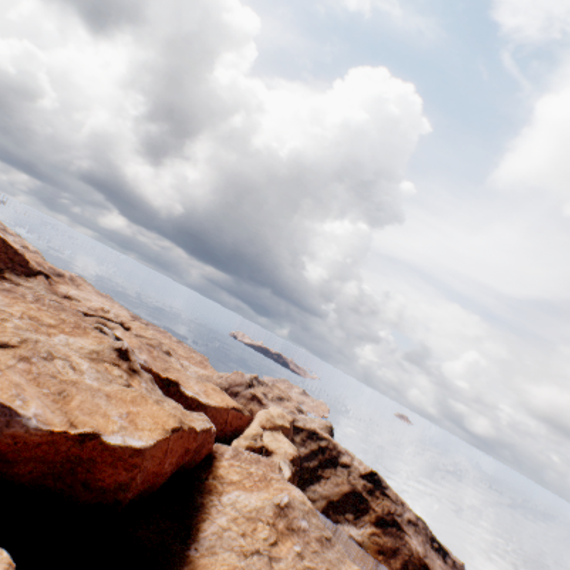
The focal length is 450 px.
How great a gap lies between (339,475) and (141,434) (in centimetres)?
5057

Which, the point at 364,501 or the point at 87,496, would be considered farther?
the point at 364,501

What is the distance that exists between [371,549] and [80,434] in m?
56.4

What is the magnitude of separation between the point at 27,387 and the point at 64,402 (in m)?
4.00

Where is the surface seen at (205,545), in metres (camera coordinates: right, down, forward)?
(-7.34, 23.27, 43.25)

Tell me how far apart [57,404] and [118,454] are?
6.68 meters

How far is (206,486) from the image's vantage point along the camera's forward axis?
54.3 m

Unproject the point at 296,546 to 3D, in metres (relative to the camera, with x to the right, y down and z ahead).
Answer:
(0.94, 25.32, 47.19)

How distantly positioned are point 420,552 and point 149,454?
52.9 m

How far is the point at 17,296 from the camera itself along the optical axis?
5772 cm

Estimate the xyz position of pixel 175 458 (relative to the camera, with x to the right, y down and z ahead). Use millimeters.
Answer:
(-10687, 16501, 45207)

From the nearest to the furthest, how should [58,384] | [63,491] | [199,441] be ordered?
[63,491]
[58,384]
[199,441]

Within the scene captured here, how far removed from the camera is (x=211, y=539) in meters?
44.1

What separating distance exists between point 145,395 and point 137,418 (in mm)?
5424

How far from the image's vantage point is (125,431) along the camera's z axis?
39187mm

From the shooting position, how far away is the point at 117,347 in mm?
57903

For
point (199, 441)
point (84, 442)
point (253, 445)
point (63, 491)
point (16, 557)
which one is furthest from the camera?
point (253, 445)

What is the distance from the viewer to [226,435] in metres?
74.1

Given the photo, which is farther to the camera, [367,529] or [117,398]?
[367,529]

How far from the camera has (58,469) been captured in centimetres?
3604

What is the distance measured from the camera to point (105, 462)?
121 ft

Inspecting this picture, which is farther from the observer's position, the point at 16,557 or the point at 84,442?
the point at 84,442

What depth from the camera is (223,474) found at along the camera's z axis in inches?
2246
